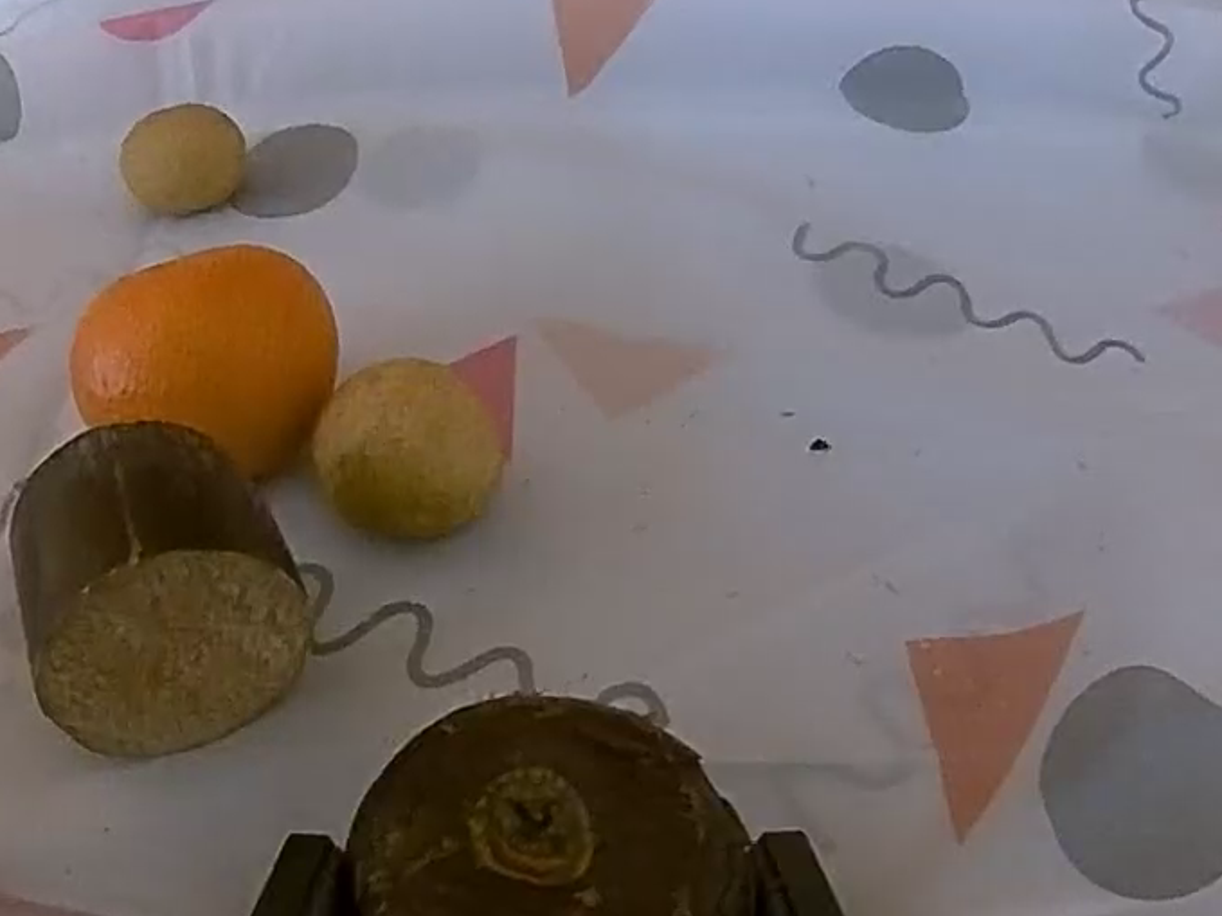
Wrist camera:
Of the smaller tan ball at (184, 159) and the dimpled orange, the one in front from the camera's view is the dimpled orange.
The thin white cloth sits 166 mm from the camera.
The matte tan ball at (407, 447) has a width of 27 mm.
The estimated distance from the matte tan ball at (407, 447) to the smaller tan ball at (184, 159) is 108 mm.
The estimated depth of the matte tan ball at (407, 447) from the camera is 147 mm.
